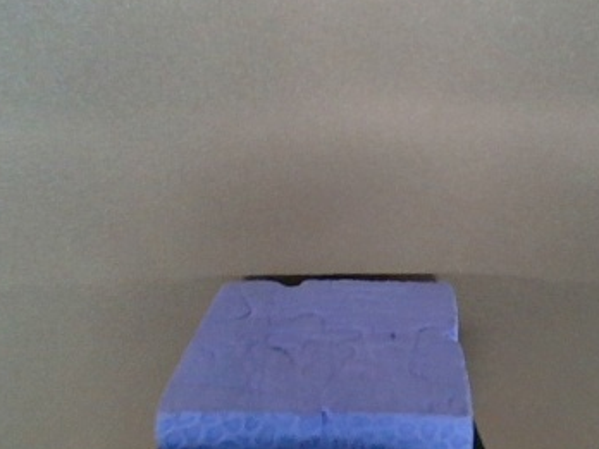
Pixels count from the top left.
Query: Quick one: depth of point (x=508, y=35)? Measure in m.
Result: 0.144 meters
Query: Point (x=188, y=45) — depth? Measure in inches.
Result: 6.0 inches
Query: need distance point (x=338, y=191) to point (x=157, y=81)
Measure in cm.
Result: 4.9 centimeters
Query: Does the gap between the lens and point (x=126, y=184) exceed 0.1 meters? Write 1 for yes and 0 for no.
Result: 1
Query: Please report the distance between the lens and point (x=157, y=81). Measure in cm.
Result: 15.8 centimeters
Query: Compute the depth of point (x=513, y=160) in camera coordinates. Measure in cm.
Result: 15.5 centimeters
